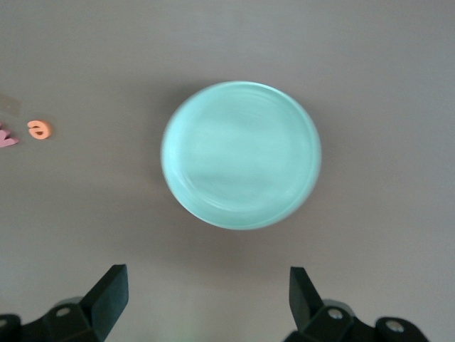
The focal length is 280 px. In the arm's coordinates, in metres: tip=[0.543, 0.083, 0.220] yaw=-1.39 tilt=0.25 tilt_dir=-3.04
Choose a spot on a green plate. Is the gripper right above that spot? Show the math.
Green plate: pixel (241, 154)
Spot straight below the gripper: (222, 157)
Error right in the image ≈ 0.025 m
Error up in the image ≈ 0.005 m
Image right, in the arm's axes = (cos(yaw), sin(yaw)) = (cos(-1.39), sin(-1.39)) = (0.180, -0.984)
Image up, in the arm's axes = (-sin(yaw), cos(yaw)) = (0.984, 0.180)
Move = error right * image right + error up * image up = 0.025 * (0.180, -0.984) + 0.005 * (0.984, 0.180) = (0.009, -0.024) m
New position = tip + move = (0.543, 0.083) + (0.009, -0.024) = (0.552, 0.059) m
Length of the move = sqrt(0.009^2 + (-0.024)^2) = 0.026 m
Lined up (within 0.02 m)? 0.026 >= 0.02, so no
